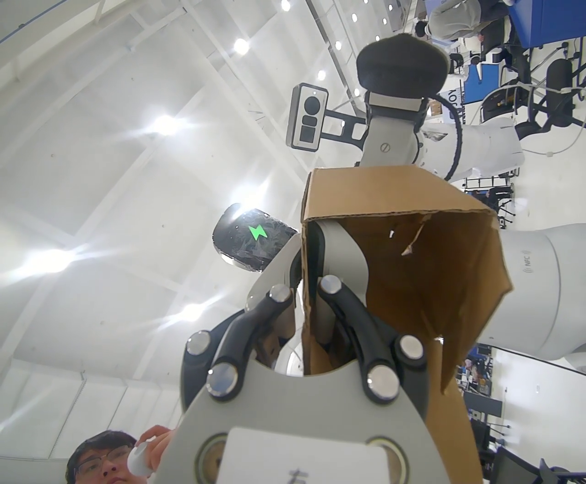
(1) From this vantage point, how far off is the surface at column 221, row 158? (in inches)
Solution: It's roughly 134.2 inches from the lens.
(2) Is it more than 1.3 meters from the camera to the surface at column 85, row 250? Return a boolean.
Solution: True
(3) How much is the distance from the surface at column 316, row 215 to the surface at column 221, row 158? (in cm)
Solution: Best guess: 369.1 centimeters.
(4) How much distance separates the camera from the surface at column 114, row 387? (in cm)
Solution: Its depth is about 299.4 centimeters.
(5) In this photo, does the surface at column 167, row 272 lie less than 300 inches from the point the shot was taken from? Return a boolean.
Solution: True
